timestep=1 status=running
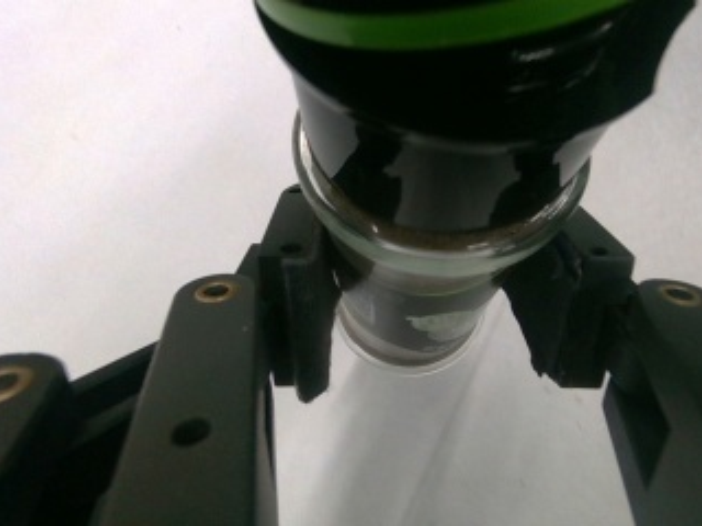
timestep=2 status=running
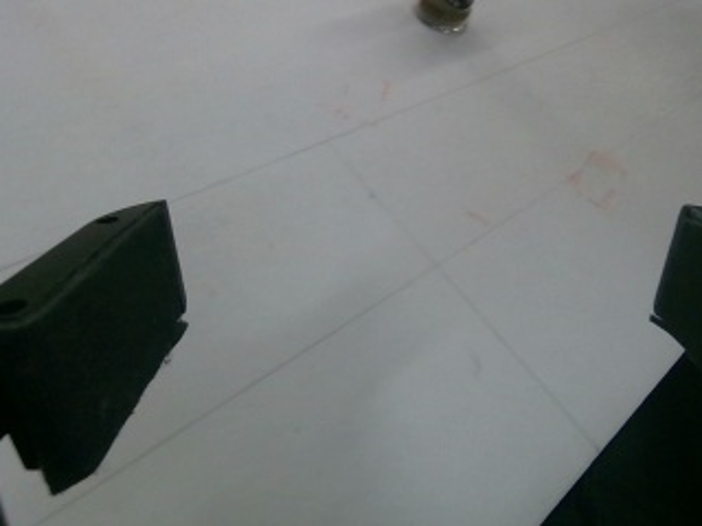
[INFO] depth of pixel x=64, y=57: 259 millimeters
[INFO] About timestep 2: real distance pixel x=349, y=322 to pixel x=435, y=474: 69 millimeters
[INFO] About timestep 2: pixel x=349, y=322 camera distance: 205 millimeters
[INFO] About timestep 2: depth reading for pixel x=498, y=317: 219 millimeters
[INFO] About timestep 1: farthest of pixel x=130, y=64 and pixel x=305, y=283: pixel x=130, y=64
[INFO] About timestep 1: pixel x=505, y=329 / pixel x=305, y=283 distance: 122 millimeters
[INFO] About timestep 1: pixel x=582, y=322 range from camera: 67 millimeters
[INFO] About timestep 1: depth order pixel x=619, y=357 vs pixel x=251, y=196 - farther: pixel x=251, y=196
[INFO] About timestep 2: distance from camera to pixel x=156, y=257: 81 millimeters
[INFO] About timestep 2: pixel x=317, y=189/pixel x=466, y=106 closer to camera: pixel x=317, y=189
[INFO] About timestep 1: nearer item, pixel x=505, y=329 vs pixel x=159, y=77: pixel x=505, y=329
